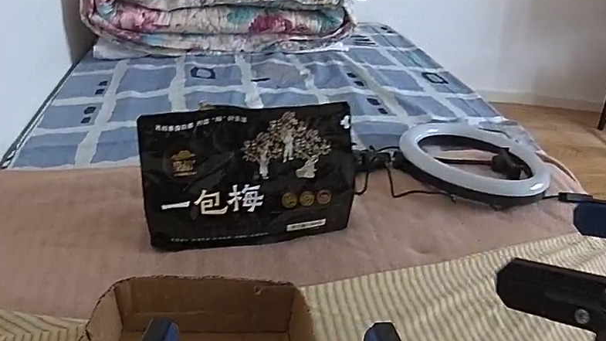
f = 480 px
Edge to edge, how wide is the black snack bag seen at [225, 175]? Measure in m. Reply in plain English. Maybe 0.149 meters.
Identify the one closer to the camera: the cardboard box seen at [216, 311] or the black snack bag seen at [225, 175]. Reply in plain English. Going with the cardboard box.
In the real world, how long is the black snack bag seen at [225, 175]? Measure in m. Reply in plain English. It's 0.233 meters long.
